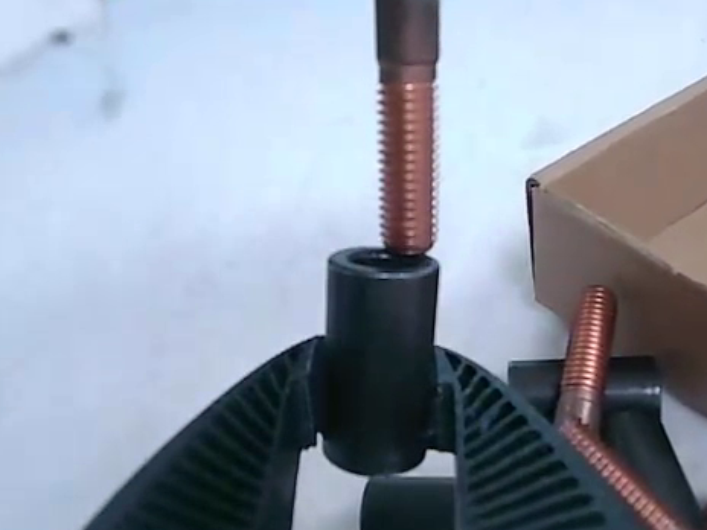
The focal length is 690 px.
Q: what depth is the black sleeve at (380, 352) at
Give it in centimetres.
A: approximately 11.8 centimetres
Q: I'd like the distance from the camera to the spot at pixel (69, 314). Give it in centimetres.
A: approximately 27.6 centimetres
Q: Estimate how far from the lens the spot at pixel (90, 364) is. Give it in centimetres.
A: approximately 24.4 centimetres
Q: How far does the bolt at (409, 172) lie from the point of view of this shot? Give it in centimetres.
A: approximately 12.1 centimetres
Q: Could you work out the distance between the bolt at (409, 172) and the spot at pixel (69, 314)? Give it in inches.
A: approximately 7.8 inches
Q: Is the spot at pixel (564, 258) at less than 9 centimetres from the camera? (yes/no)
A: no
